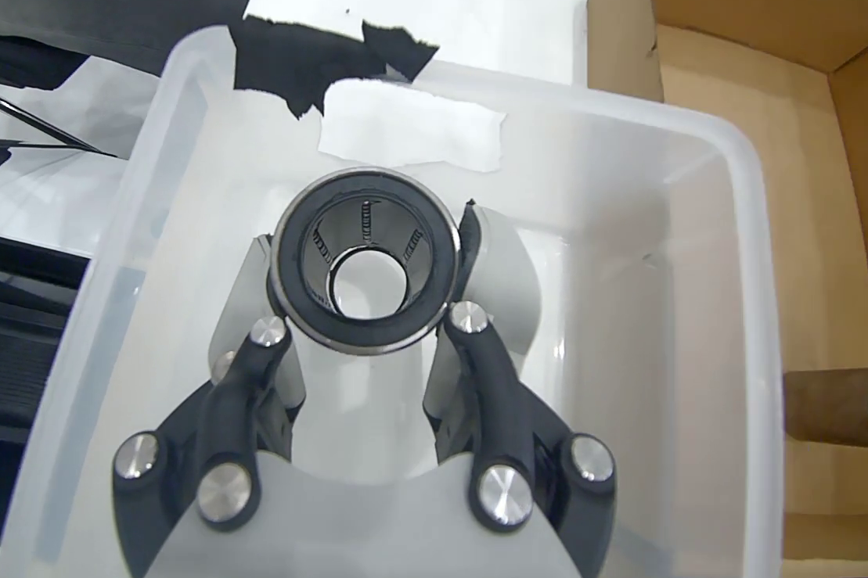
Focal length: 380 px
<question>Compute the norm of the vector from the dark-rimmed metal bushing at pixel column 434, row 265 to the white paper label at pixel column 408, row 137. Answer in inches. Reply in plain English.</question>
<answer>The Euclidean distance from the dark-rimmed metal bushing to the white paper label measures 2.8 inches.</answer>
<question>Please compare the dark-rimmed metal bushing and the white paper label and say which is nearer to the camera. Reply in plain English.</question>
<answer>Comparing the dark-rimmed metal bushing with the white paper label, the nearer to the camera is the dark-rimmed metal bushing.</answer>
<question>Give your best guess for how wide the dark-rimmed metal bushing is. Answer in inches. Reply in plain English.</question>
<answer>To fit around the dark-rimmed metal bushing, the fingers should spread 2.0 inches.</answer>
